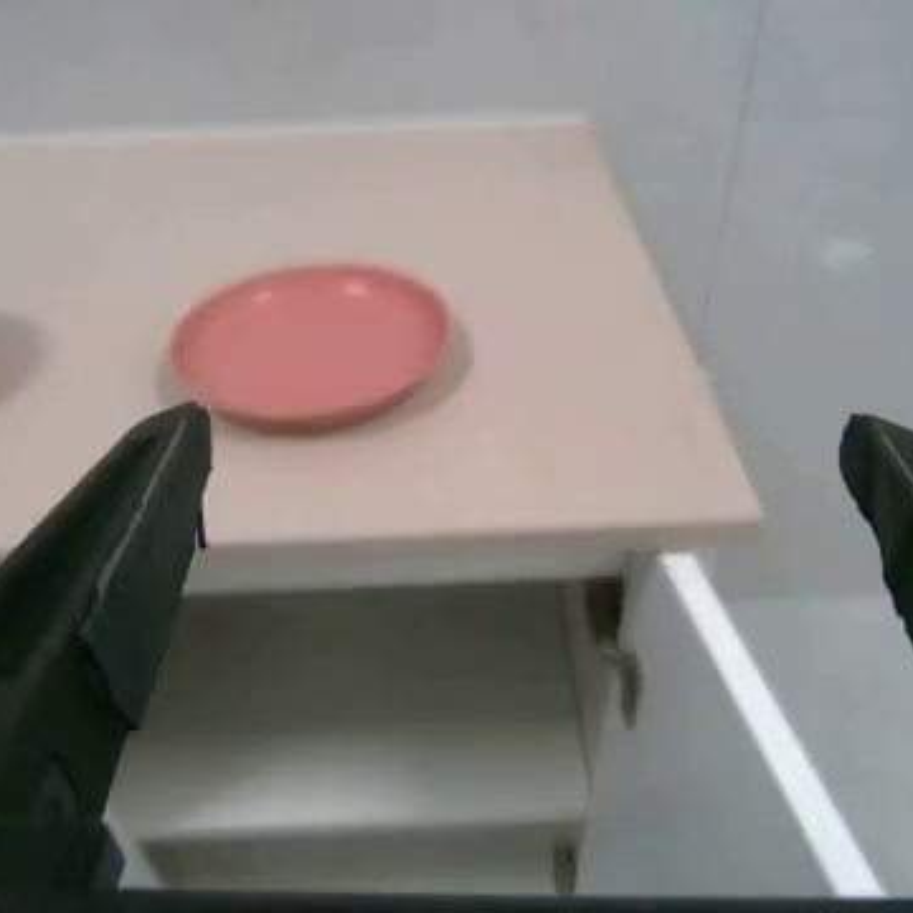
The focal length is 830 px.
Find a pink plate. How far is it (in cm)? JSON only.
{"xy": [308, 346], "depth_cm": 55.4}
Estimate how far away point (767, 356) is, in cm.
109.2
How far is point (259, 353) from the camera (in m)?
0.542
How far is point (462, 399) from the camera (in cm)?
50.8
